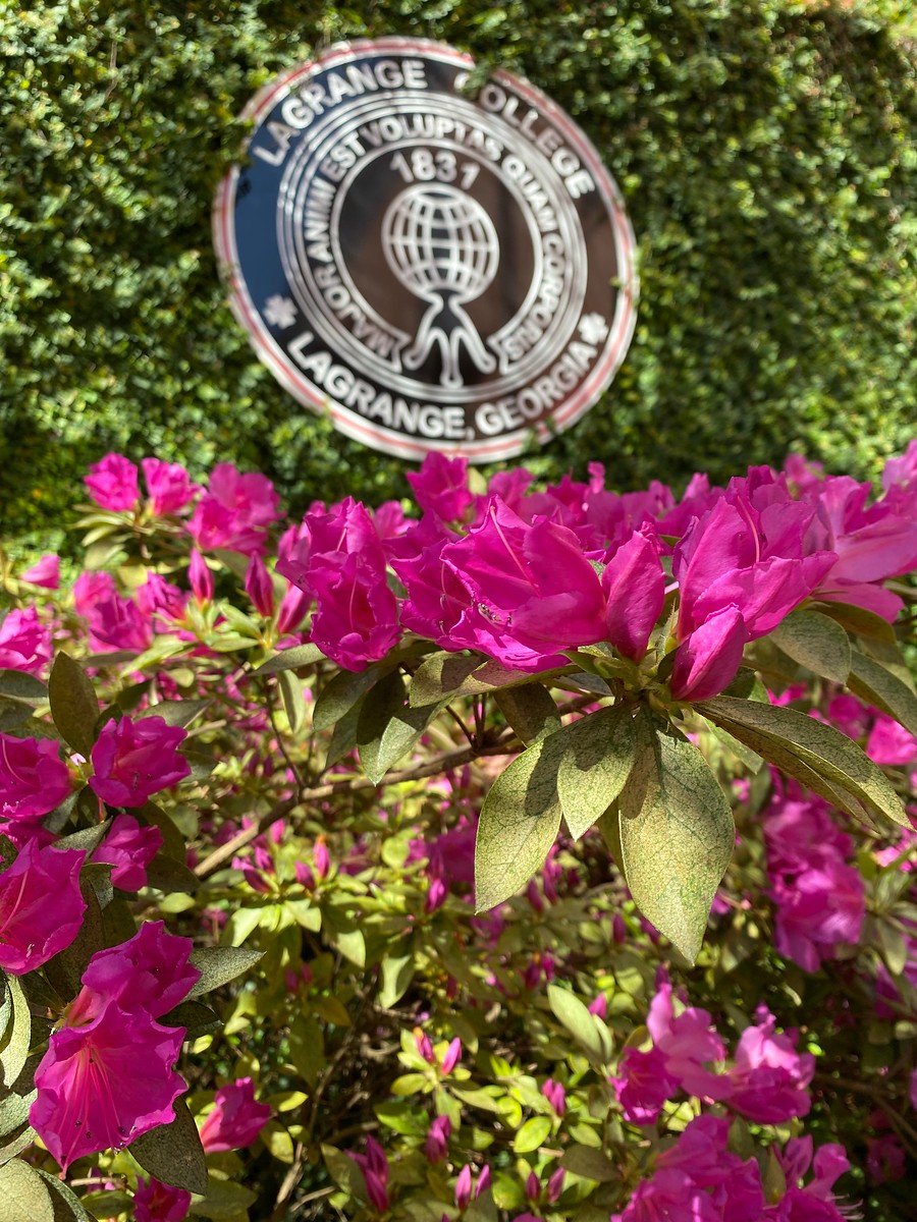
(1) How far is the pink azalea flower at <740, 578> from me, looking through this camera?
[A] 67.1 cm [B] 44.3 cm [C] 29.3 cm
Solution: [C]
